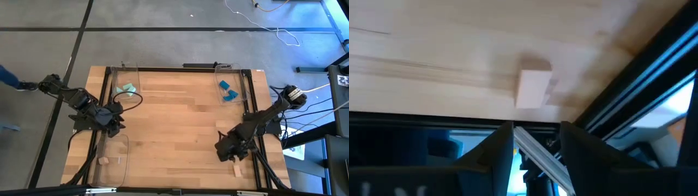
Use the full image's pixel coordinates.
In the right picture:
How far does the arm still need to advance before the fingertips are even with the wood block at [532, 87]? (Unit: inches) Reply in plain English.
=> Looking down the gripper's axis, the fingertips are behind the wood block at [532, 87] by 3.8in.
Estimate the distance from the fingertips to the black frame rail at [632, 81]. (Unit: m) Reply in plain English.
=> From the end effector fingertips to the black frame rail at [632, 81] it is 0.144m.
